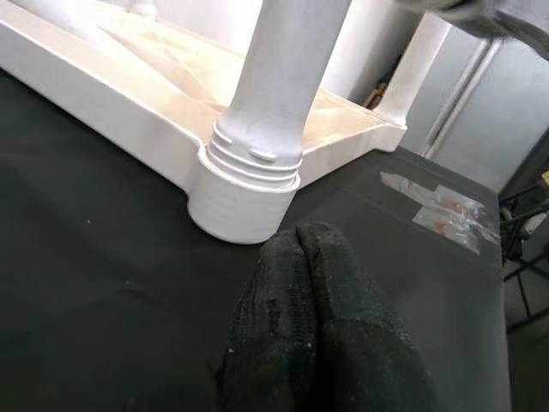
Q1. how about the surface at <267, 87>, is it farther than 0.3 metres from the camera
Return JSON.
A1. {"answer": false}

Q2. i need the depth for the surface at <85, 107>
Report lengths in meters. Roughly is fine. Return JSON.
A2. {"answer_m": 0.23}

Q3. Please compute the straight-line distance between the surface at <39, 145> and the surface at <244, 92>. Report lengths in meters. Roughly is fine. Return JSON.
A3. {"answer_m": 0.14}

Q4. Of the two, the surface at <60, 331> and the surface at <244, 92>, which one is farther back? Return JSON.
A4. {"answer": "surface at <244, 92>"}

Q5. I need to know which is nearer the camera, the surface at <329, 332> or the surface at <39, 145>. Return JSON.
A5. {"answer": "surface at <329, 332>"}

